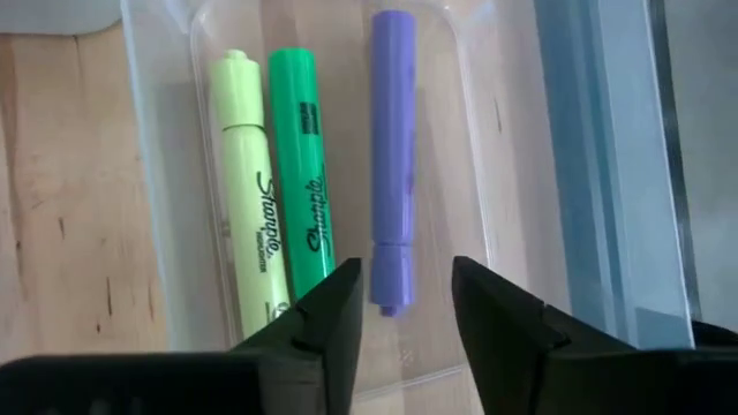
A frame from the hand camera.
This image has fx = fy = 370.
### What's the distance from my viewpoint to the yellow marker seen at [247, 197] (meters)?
It's roughly 0.132 meters from the lens.

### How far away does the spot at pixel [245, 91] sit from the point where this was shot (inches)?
Somewhere near 5.2 inches.

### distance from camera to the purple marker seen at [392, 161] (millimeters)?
Approximately 112 millimeters.

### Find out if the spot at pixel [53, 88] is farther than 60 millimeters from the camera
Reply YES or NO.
YES.

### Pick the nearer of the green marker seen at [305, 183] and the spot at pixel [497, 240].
The nearer one is the green marker seen at [305, 183].

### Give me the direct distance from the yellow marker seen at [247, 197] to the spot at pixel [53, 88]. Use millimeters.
About 79 millimeters apart.

